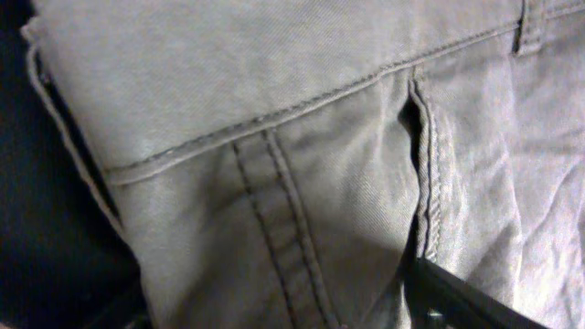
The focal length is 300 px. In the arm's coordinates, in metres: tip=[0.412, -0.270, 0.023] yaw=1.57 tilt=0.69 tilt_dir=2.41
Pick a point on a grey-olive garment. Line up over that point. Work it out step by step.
Grey-olive garment: at (242, 100)
Where the gripper would land: (289, 272)
Error right in the image ≈ -0.028 m
Error up in the image ≈ 0.044 m
Image right, in the arm's axes = (cos(yaw), sin(yaw)) = (cos(1.57), sin(1.57)) = (0.001, 1.000)
Image up, in the arm's axes = (-sin(yaw), cos(yaw)) = (-1.000, 0.001)
Move = error right × image right + error up × image up = -0.028 × (0.001, 1.000) + 0.044 × (-1.000, 0.001) = (-0.044, -0.028) m
Target = tip + move = (0.412, -0.270) + (-0.044, -0.028) = (0.368, -0.298) m
Length of the move = √((-0.044)² + (-0.028)²) = 0.052 m
Lined up already (within 0.02 m)? 0.052 ≥ 0.02, so no
